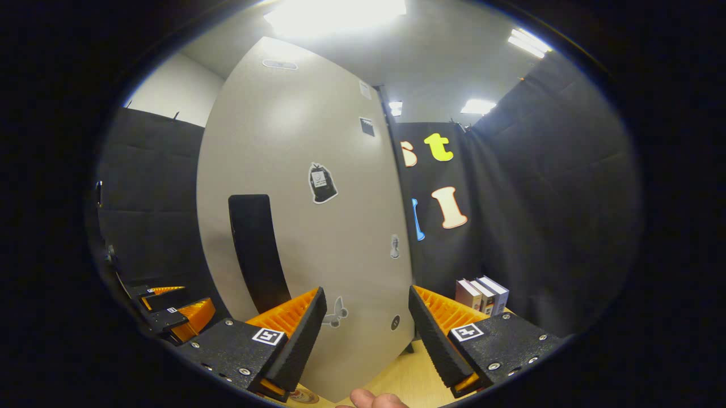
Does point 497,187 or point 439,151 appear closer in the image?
point 497,187

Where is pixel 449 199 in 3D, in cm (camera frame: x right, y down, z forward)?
(52.7, -6.3, 102.9)

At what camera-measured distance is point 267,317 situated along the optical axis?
0.272ft

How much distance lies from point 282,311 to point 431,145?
137.7 centimetres

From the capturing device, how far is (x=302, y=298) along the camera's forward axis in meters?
0.117

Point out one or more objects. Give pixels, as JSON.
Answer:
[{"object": "cabinet door", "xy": [306, 226]}, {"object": "black handle", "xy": [255, 249]}]

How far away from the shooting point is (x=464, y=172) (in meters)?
1.075

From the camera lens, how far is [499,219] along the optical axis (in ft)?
2.707

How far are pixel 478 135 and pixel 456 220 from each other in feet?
2.340

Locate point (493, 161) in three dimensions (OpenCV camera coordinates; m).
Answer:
(0.810, -0.328, 0.887)

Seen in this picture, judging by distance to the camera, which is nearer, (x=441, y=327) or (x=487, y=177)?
(x=441, y=327)

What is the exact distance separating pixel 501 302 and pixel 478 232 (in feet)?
2.192

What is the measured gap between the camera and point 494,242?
831mm

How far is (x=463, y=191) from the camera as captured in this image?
40.54 inches

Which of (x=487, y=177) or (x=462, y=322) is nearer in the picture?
(x=462, y=322)

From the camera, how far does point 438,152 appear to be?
3.835ft

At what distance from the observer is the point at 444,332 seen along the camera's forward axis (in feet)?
0.224

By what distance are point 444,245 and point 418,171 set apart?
558 mm
